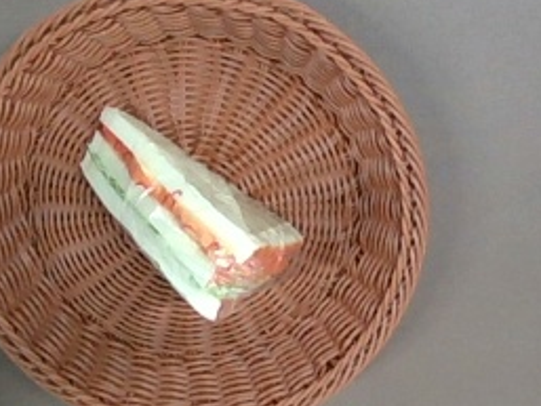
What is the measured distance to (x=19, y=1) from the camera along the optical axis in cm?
52.4

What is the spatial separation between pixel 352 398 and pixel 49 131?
28.2cm

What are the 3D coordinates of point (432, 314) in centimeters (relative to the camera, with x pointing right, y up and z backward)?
(11.4, -7.9, -57.5)

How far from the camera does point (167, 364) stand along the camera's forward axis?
0.559m

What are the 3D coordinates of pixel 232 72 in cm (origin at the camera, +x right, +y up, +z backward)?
(-2.4, 8.3, -52.3)

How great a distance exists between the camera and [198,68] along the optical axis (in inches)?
20.59

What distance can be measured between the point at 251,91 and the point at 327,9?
72 millimetres

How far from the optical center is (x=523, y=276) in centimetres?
57.1

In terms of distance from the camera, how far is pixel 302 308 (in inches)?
21.83

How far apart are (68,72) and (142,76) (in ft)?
0.152

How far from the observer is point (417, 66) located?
21.19 inches

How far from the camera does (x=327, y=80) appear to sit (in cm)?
50.9

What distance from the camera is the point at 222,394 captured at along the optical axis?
1.788ft

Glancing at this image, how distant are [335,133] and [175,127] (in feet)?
0.343

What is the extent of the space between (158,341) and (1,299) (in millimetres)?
109

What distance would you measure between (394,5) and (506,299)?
0.218 meters

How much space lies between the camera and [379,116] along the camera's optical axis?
0.496 m

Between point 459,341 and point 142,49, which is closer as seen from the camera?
point 142,49

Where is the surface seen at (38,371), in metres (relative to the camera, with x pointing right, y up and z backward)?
(-0.151, -0.109, -0.526)
